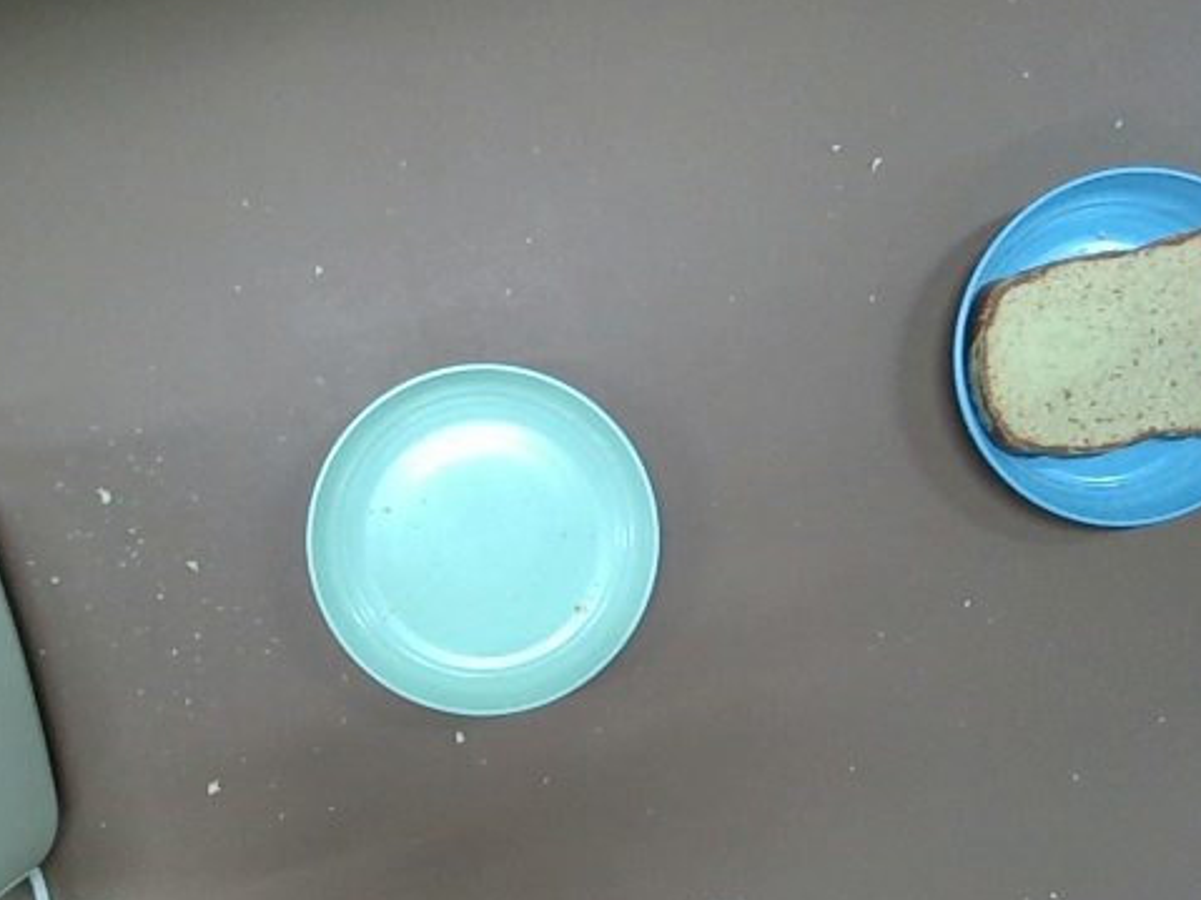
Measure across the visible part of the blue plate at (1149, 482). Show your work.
Real size ≈ 19.7 cm
Opposite edges: (1110, 171), (1110, 525)
Apparent size = 525 − 171 = 354 px
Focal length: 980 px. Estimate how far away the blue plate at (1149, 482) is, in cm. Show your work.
Distance = focal length × real size / apparent size = 980 × 19.7 / 354 = 54.5 cm
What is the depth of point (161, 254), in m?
0.550
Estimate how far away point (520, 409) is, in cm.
54.9
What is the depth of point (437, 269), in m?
0.553
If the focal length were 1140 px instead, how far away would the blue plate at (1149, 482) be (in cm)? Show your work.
Distance = focal length × real size / apparent size = 1140 × 19.7 / 354 = 63.4 cm
